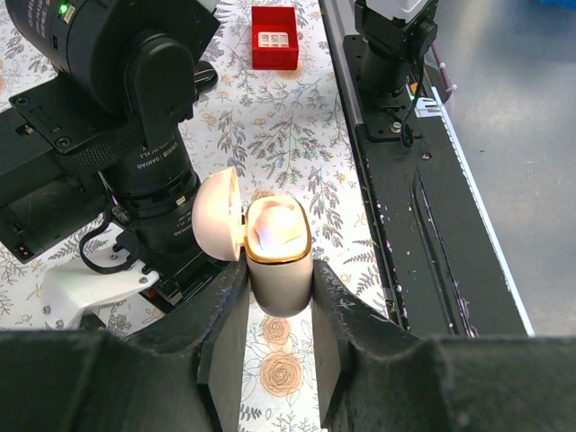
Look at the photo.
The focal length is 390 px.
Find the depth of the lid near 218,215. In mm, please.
The camera is 119 mm from the lid near 218,215.
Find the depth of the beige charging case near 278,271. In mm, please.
The camera is 122 mm from the beige charging case near 278,271.
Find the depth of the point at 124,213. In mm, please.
The camera is 254 mm from the point at 124,213.
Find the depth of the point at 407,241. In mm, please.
The camera is 433 mm from the point at 407,241.
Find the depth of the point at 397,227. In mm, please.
The camera is 441 mm from the point at 397,227.
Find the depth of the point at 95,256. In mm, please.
The camera is 276 mm from the point at 95,256.
